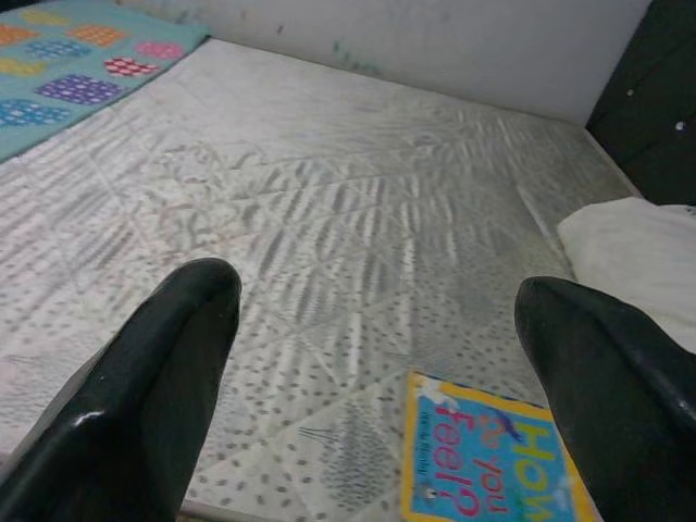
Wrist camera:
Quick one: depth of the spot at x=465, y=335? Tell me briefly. Its depth is about 0.577 m.
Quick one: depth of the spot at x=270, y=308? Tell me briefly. Its depth is about 0.542 m.
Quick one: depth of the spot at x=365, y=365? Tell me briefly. Its depth is about 0.503 m.
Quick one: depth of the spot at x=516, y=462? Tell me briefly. Its depth is about 0.443 m.
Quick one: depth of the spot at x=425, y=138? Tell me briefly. Its depth is about 1.075 m.
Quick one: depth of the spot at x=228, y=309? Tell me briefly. Its depth is about 0.093 m.
